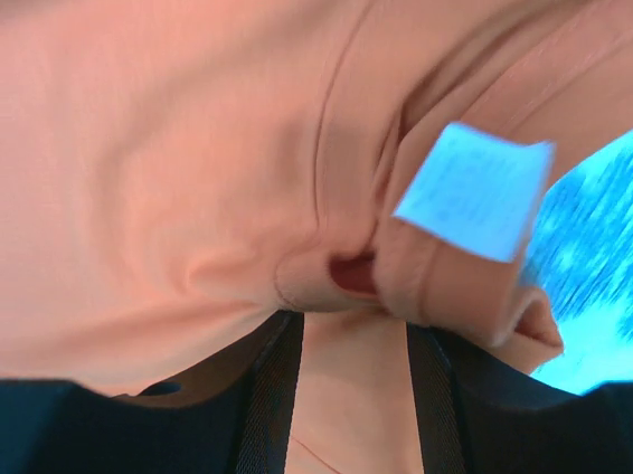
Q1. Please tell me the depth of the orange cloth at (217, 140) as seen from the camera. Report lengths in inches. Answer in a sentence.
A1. In camera coordinates, the orange cloth at (217, 140) has a depth of 5.0 inches.

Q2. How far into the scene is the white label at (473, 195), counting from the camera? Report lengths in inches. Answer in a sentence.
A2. The white label at (473, 195) appears at a camera distance of 4.4 inches.

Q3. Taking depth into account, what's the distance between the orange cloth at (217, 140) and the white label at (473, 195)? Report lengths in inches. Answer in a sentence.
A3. Going straight from the orange cloth at (217, 140) to the white label at (473, 195) covers 2.9 inches.

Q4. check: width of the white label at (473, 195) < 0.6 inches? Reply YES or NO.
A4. NO

